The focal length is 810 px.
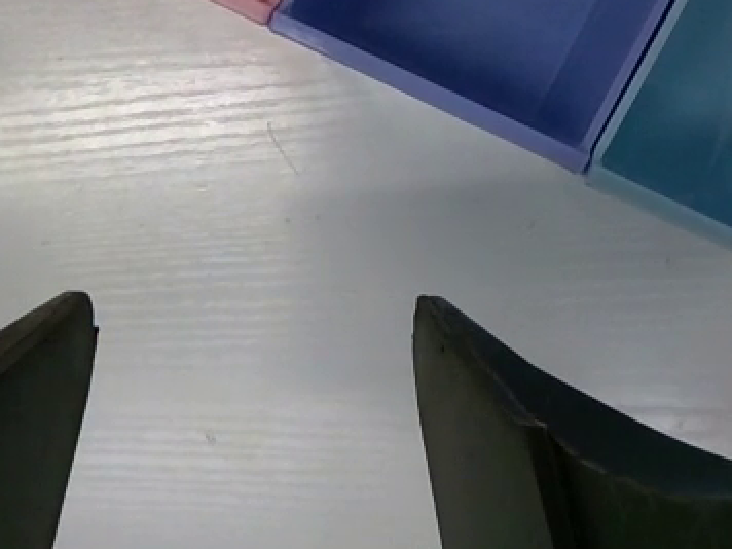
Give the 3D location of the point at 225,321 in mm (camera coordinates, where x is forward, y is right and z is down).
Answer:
(264, -47, 15)

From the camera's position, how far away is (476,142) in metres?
0.246

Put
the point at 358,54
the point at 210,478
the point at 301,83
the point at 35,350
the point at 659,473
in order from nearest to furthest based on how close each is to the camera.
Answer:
1. the point at 659,473
2. the point at 35,350
3. the point at 358,54
4. the point at 301,83
5. the point at 210,478

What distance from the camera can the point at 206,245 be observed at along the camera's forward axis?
10.19 inches

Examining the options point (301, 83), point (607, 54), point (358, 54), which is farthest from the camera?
point (301, 83)

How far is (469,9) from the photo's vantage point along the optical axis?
23.4 cm

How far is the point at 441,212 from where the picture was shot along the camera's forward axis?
25.2cm

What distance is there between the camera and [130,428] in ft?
0.903

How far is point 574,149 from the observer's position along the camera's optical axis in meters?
0.173

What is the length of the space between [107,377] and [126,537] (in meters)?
0.059

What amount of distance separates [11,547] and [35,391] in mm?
21

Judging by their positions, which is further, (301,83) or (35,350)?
(301,83)

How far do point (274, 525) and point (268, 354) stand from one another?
60 mm

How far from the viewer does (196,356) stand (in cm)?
26.8

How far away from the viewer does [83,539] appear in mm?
286

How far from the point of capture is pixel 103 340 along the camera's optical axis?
0.269 meters

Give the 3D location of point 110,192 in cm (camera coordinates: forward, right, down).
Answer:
(25.7, -8.4, -2.7)

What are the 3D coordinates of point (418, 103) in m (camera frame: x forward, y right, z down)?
(0.245, 0.016, -0.052)

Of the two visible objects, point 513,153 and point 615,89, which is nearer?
point 615,89

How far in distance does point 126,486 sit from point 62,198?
0.103m

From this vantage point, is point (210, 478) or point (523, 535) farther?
point (210, 478)

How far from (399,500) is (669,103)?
149mm

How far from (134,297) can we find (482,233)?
0.376ft
